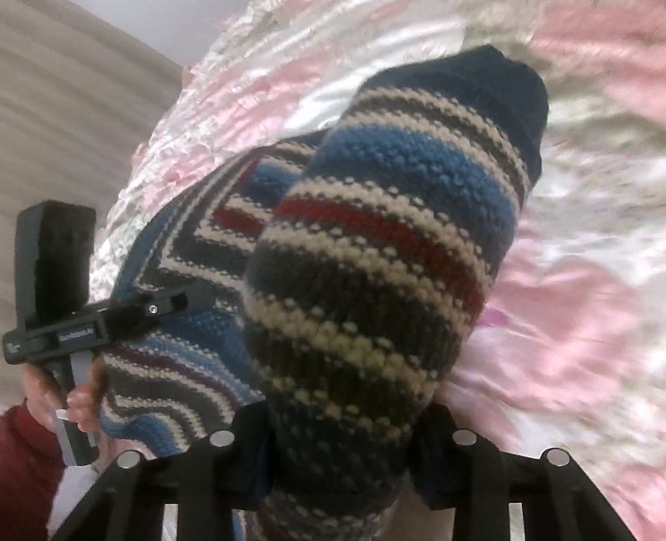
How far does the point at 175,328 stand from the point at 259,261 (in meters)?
0.114

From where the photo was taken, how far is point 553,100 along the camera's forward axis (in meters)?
0.161

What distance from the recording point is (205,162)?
411 millimetres

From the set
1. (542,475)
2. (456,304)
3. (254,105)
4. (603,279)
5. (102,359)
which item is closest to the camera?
(542,475)

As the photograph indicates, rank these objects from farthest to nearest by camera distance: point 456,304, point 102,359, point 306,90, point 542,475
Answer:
point 306,90, point 102,359, point 456,304, point 542,475

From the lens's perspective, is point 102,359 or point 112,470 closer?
point 112,470

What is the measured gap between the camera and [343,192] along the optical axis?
9.7 cm

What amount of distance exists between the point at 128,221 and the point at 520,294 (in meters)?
0.633

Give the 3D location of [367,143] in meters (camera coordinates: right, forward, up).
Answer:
(0.012, 0.105, 0.044)

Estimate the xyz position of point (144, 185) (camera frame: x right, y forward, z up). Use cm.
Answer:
(-37.0, 54.4, 17.2)

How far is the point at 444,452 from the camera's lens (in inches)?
2.81

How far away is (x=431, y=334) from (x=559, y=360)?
0.100 meters

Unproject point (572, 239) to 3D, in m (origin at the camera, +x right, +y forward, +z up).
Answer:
(0.133, 0.143, 0.020)

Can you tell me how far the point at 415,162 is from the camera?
9.6 centimetres

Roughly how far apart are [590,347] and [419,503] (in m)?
0.117

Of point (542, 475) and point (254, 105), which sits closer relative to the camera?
point (542, 475)

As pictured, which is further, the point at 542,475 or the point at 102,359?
the point at 102,359

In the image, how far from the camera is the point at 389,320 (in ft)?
0.266

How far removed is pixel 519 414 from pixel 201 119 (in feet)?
1.998

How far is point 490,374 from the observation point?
0.484 feet

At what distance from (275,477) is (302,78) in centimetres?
40.2

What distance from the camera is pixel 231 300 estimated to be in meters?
0.185

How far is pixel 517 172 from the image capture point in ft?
0.335
